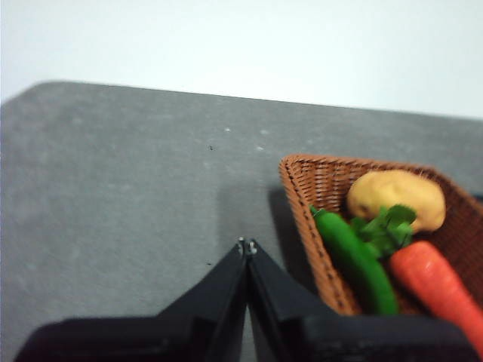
From the end effector fingertips to the carrot it is two hundred four millimetres.
From the end effector fingertips to the potato it is two hundred forty-four millimetres.
